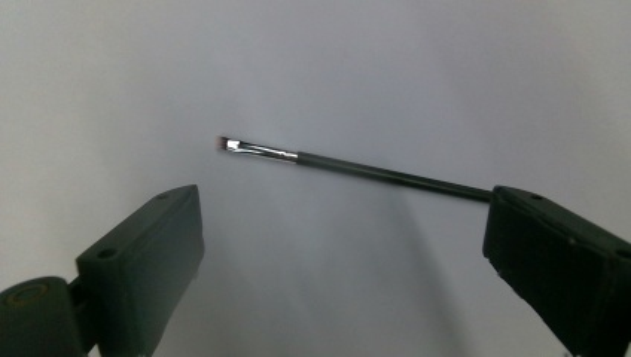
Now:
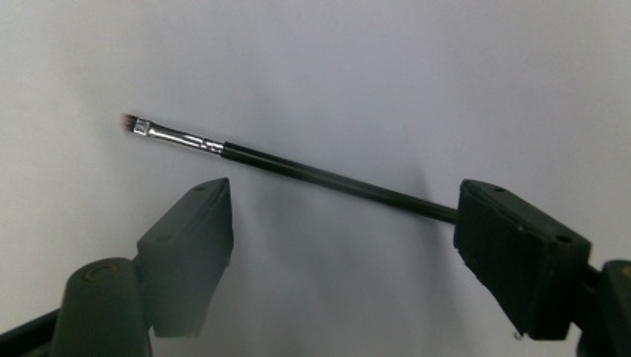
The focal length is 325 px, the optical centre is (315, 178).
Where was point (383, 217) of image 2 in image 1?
[429, 204]
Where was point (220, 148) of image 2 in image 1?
[295, 156]
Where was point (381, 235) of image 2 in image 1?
[430, 219]
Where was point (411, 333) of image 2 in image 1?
[465, 304]
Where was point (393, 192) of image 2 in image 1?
[435, 181]
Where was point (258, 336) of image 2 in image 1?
[334, 315]
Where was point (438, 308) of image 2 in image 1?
[486, 280]
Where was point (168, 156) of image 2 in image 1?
[254, 167]
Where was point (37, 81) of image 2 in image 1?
[154, 117]
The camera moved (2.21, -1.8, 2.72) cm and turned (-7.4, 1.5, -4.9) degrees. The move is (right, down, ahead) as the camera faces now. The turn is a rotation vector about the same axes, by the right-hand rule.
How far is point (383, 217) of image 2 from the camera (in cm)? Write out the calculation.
In image 1: (429, 204)
Lens distortion: small
Corrected for the turn = (429, 204) rotated by (7.4, -1.5, 4.9) degrees = (418, 171)
Parallax in y = 171 − 217 = -46 px
Pixels from centre = 171 − 178 = -7 px
Depth = (focal length × move down − pixels from centre × move ahead) / parallax = (325 × (-1.8) − (-7) × 2.72) / (-46) = (-585 − (-19.04)) / (-46) = -565.96 / (-46) = 12.3 cm
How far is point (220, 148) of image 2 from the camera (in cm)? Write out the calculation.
In image 1: (295, 156)
Lens distortion: small
Corrected for the turn = (295, 156) rotated by (7.4, -1.5, 4.9) degrees = (290, 111)
Parallax in x = 290 − 220 = 70 px
Pixels from centre = 290 − 315 = -25 px
Depth = (focal length × move right − pixels from centre × move ahead) / parallax = (325 × 2.21 − (-25) × 2.72) / 70 = (718.25 − (-68)) / 70 = 786.25 / 70 = 11.2 cm
